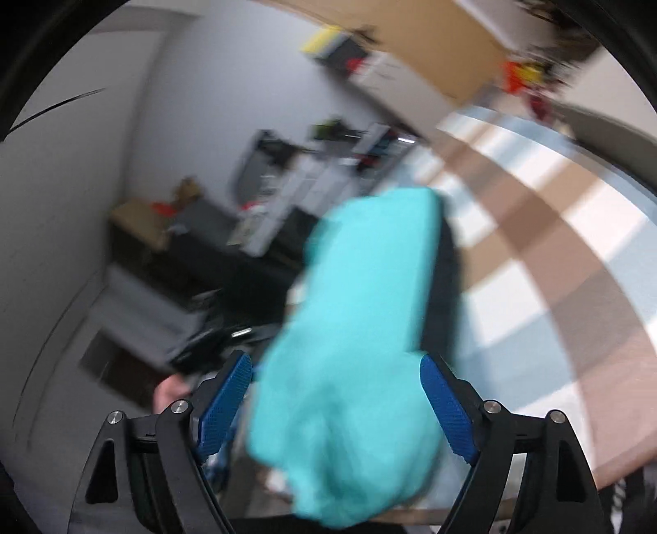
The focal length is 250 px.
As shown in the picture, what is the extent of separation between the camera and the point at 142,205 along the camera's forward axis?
7.499 ft

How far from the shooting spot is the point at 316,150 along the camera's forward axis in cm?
176.7

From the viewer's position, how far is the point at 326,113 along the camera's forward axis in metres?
1.68

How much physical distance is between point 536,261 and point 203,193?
2.69m

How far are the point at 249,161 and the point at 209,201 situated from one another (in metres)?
0.71

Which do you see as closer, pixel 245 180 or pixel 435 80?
pixel 435 80

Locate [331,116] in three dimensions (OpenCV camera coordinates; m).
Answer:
(-0.034, -1.337, 1.698)

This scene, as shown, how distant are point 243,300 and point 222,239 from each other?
64.7 centimetres

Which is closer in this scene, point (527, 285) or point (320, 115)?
point (527, 285)

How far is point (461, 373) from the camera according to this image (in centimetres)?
20.3

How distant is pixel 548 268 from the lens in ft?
0.55

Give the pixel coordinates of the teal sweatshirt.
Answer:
(352, 362)

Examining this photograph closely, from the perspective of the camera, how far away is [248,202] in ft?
6.88

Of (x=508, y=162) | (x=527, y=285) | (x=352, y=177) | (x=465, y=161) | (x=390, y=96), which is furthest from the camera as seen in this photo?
(x=352, y=177)

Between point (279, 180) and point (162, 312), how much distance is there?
247.0cm

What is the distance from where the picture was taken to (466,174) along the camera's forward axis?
363 mm

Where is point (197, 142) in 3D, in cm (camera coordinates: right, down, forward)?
(-130.5, -133.3, 185.9)

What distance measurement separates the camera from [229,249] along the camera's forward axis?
2090mm
